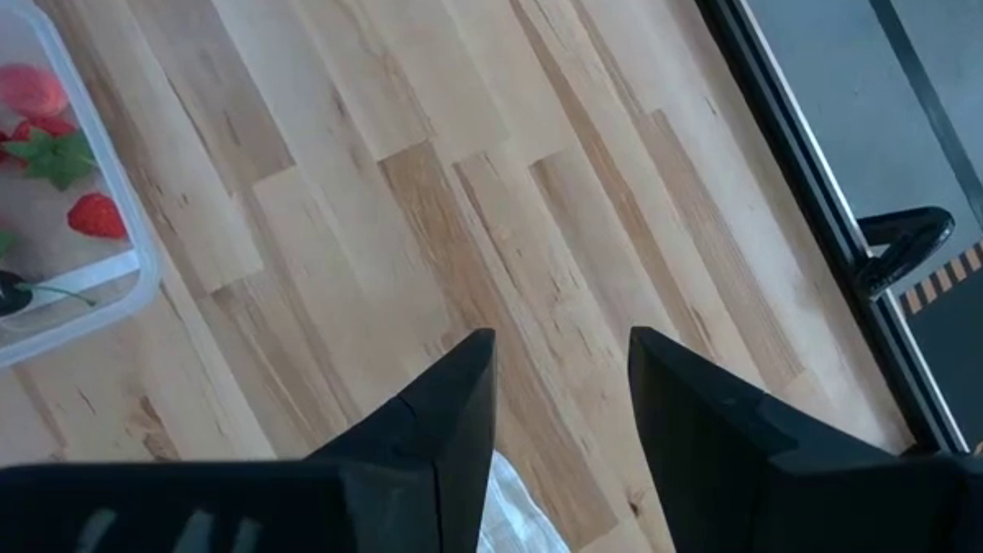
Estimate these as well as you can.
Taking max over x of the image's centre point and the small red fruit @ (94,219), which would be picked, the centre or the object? the centre
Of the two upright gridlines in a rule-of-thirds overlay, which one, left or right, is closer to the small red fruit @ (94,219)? left
